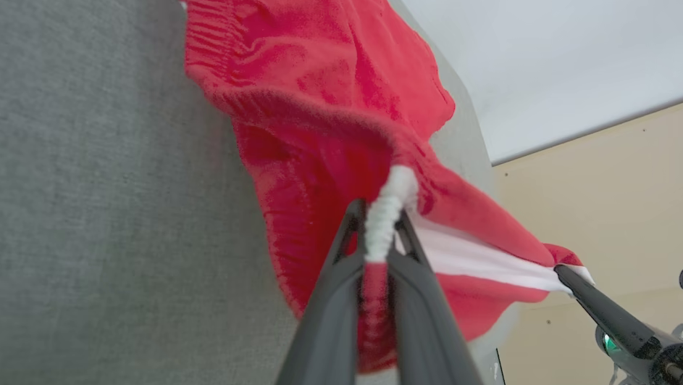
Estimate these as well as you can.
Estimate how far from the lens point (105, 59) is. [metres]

Point (105, 59) sits about 0.131 metres away.

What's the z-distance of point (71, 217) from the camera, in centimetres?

That's 11.4 centimetres.

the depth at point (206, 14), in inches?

The depth is 5.0 inches.

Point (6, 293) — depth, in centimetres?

It's about 10.2 centimetres away.

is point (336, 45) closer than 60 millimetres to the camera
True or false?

False.

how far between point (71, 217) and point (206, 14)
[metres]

Around 0.081 metres, point to point.

